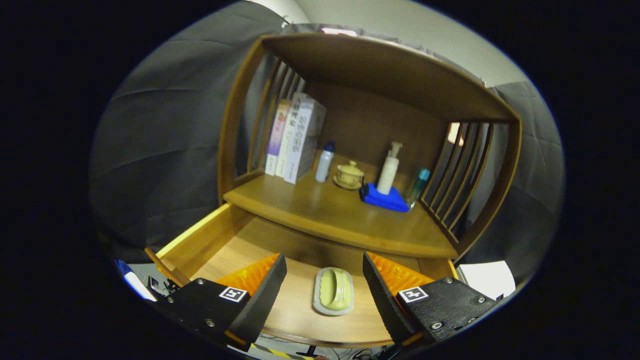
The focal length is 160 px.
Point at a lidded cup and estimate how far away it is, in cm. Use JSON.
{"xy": [349, 175], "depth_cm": 45.0}
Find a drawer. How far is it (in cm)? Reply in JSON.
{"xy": [234, 239], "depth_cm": 31.4}
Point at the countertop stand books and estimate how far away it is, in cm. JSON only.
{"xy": [295, 137], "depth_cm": 37.8}
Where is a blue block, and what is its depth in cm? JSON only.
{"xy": [385, 198], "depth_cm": 42.2}
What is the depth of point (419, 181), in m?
0.444
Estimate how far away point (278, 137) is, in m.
0.398
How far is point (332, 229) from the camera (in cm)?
27.7
